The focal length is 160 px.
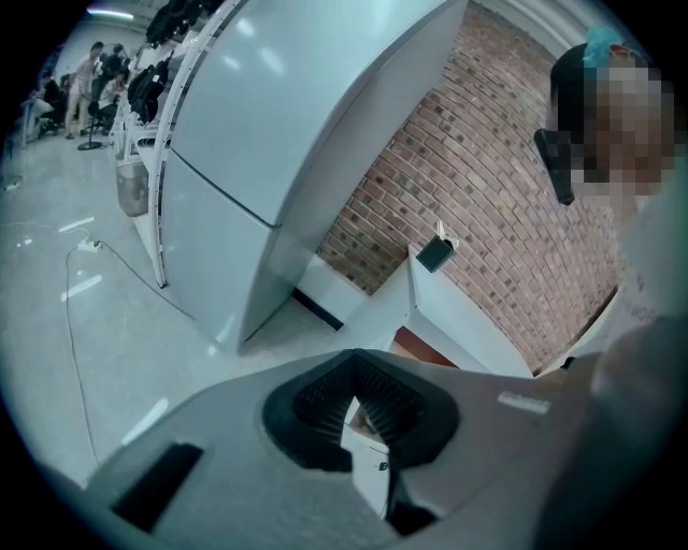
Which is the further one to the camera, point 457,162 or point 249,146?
point 457,162

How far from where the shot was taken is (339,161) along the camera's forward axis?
0.361 meters

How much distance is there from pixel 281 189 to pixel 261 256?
0.151 m

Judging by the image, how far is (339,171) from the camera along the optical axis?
1.339 feet

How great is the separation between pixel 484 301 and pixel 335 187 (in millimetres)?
990

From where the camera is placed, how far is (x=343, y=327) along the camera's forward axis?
0.974 meters

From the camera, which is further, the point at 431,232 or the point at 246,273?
the point at 431,232

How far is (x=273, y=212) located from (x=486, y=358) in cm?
60.2

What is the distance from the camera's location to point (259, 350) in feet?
2.286

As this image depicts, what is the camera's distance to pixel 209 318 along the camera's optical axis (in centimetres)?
52.2

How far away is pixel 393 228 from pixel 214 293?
0.809 metres

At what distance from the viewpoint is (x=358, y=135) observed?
13.07 inches

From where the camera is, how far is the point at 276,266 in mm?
475

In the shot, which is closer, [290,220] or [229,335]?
[290,220]

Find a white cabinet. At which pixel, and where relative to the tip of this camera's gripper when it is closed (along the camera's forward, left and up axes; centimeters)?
(278,141), offset (11.5, 12.4, 27.3)

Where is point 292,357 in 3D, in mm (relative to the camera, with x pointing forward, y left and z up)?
(772, 281, -462)

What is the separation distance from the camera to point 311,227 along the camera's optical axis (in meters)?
0.540

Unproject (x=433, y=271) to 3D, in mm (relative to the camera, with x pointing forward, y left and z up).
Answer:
(563, -323, -7)
